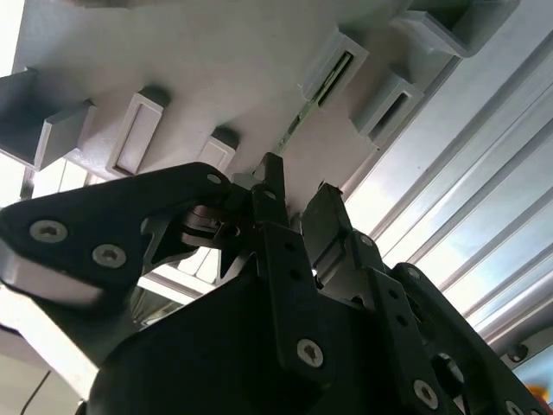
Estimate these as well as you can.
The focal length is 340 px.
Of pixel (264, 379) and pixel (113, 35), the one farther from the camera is pixel (113, 35).
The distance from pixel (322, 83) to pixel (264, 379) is 6 inches.
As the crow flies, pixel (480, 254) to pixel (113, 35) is 11 inches.
